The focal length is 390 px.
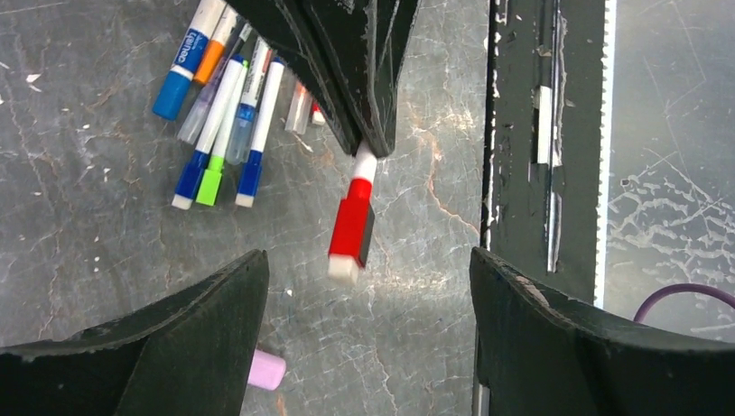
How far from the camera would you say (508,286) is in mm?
104

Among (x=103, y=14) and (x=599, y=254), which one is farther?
(x=599, y=254)

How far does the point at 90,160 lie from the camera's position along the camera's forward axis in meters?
0.26

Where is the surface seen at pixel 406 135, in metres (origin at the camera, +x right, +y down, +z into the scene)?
(0.032, -0.059, 0.318)

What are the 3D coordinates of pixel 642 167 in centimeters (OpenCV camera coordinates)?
(26.8, -4.0, 37.3)

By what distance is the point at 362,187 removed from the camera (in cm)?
14.6

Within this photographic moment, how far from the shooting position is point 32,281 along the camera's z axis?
25.7cm

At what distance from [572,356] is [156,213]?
27.6 centimetres

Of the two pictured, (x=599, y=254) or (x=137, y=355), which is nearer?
(x=137, y=355)

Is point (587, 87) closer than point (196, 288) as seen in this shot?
No

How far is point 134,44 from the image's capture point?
0.27 meters

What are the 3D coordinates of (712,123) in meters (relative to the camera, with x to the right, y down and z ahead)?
(0.356, -0.088, 0.394)

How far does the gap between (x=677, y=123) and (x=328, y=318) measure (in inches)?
15.36

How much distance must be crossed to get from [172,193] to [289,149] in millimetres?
88

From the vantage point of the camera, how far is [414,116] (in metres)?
0.32

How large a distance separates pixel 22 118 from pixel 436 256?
307mm

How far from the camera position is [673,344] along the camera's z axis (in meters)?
0.06

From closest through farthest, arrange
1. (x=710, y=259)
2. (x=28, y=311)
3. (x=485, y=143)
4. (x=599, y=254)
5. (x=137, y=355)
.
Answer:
(x=137, y=355), (x=28, y=311), (x=485, y=143), (x=599, y=254), (x=710, y=259)

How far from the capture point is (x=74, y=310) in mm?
263

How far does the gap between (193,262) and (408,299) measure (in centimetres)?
16.8

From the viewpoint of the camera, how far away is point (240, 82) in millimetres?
276

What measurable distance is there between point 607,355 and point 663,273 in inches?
16.30

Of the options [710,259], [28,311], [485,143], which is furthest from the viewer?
[710,259]
